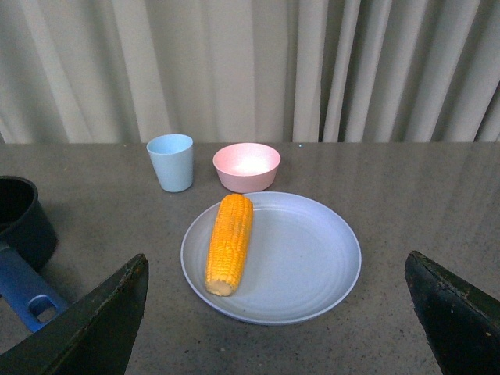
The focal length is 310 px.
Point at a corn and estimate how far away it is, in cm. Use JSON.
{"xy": [230, 240], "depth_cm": 38.0}
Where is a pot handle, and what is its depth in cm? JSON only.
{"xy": [35, 302], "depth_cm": 26.1}
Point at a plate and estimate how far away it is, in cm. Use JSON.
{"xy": [302, 267], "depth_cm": 39.6}
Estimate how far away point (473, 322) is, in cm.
7.2
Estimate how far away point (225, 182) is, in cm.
54.4
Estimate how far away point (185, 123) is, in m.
0.721
